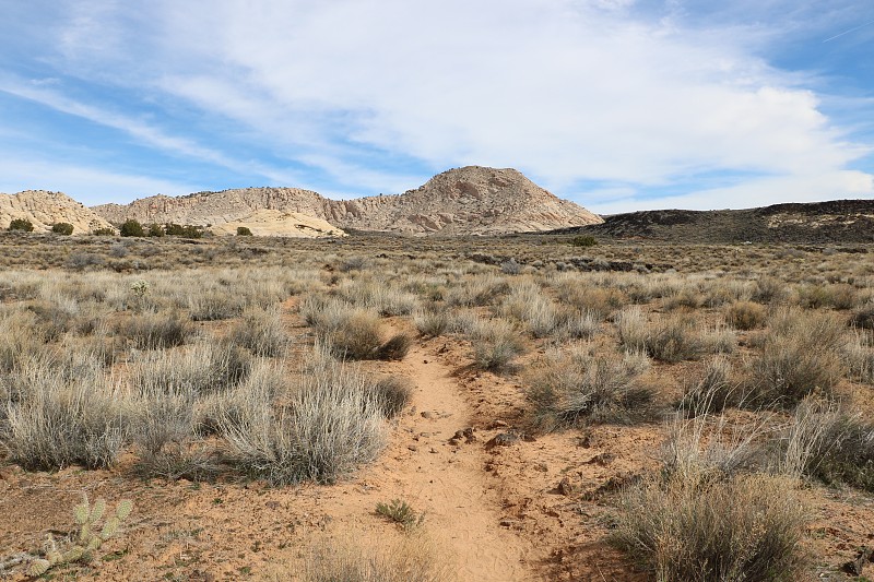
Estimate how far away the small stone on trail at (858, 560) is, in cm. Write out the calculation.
Edges: (845, 572), (873, 548)
Real size ≈ 18.9 cm
Size in pixels = √((873 − 845)² + (572 − 548)²) = 37 px
Focal length ≈ 490 px
Distance = focal length × real size / size in pixels = 490 × 18.9 / 37 = 250.3 cm
